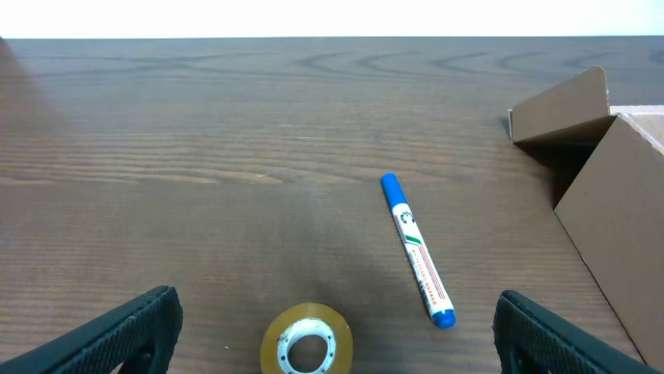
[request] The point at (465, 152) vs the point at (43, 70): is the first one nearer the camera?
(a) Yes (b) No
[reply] (a) Yes
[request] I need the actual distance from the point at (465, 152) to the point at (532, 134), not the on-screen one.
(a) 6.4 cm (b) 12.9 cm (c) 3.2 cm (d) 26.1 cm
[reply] (a) 6.4 cm
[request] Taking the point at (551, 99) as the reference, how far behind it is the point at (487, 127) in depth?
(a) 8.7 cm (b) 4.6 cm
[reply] (a) 8.7 cm
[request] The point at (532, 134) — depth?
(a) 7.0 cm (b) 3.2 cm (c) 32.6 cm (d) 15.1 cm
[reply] (c) 32.6 cm
